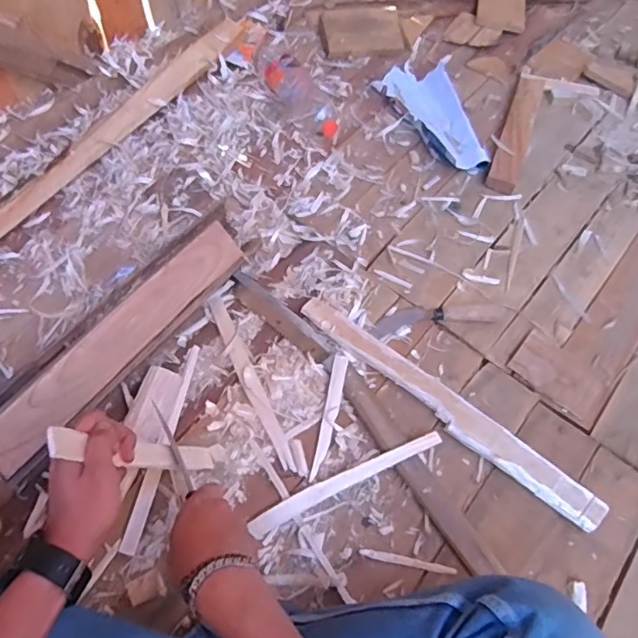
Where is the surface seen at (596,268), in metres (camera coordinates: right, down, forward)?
(0.430, -0.079, 0.866)

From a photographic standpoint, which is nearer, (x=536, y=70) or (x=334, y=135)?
(x=334, y=135)

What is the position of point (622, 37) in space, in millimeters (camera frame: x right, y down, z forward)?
(635, -588, 1156)

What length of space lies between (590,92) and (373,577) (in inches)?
36.87

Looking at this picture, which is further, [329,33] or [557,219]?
[329,33]

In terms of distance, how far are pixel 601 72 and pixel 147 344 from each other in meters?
0.984

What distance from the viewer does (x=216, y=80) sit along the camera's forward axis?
98.7 centimetres

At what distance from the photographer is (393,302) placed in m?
0.801

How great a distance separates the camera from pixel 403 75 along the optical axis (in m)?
1.031

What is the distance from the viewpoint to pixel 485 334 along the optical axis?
0.792m

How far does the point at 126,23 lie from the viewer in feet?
3.117

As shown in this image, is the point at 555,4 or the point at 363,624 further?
the point at 555,4

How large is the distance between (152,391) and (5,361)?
0.204m

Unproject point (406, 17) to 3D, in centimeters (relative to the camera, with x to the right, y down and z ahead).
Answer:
(17.3, -59.7, 109.9)

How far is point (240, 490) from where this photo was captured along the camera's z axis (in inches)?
26.30

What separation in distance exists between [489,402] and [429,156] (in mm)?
442

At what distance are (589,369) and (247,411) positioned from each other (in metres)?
0.468

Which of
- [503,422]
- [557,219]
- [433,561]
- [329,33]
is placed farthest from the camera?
[329,33]

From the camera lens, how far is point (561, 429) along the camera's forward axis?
0.737 metres

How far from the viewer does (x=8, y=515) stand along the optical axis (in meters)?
0.630

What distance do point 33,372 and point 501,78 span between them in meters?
0.943

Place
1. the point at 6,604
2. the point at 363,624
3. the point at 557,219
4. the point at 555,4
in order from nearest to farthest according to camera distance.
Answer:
1. the point at 6,604
2. the point at 363,624
3. the point at 557,219
4. the point at 555,4

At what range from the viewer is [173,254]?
738 mm
